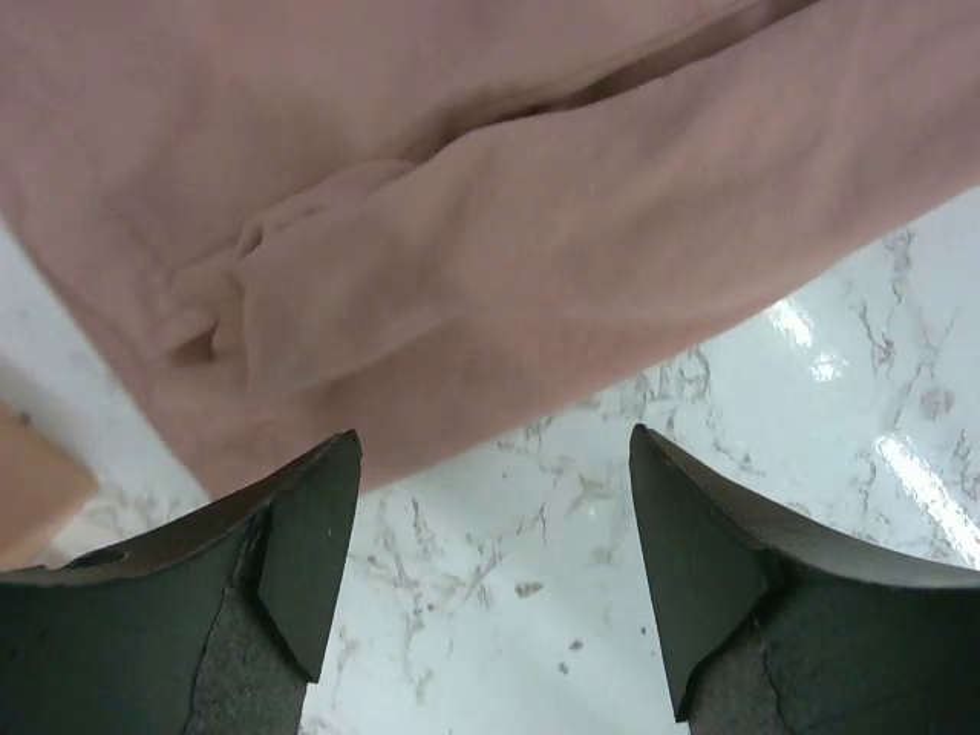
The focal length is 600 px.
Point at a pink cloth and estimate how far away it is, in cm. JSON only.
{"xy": [414, 222], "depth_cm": 16.1}
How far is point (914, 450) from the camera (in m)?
0.222
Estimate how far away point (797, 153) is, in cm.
17.2
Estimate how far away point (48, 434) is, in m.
0.205
